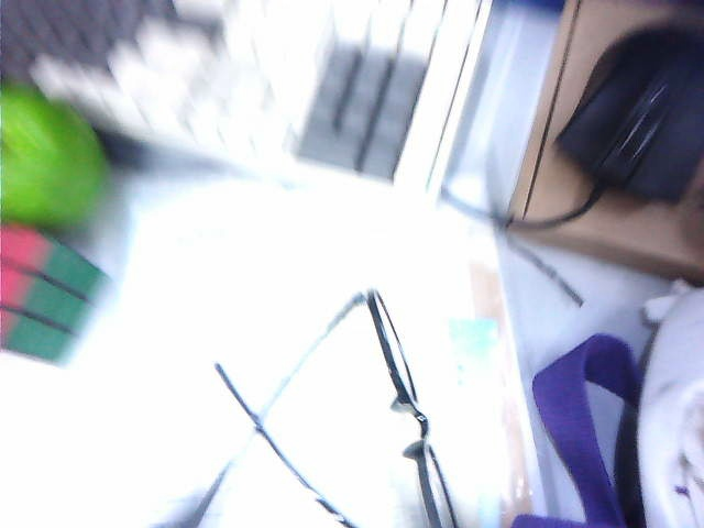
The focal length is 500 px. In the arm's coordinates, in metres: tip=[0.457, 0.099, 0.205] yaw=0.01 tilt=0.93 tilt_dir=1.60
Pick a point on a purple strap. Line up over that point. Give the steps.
Purple strap: at (602, 362)
Going straight down, the gripper lands at: (353, 461)
Error right in the picture ≈ 0.124 m
Error up in the picture ≈ 0.048 m
Picture right, in the arm's axes = (cos(yaw), sin(yaw)) = (cos(0.01), sin(0.01)) = (1.000, 0.010)
Picture up, in the arm's axes = (-sin(yaw), cos(yaw)) = (-0.010, 1.000)
Move = error right * picture right + error up * picture up = 0.124 * (1.000, 0.010) + 0.048 * (-0.010, 1.000) = (0.124, 0.049) m
Target = tip + move = (0.457, 0.099) + (0.124, 0.049) = (0.581, 0.148) m
Length of the move = sqrt(0.124^2 + 0.049^2) = 0.133 m
Lined up before the move (within 0.02 m)? 0.133 >= 0.02, so no
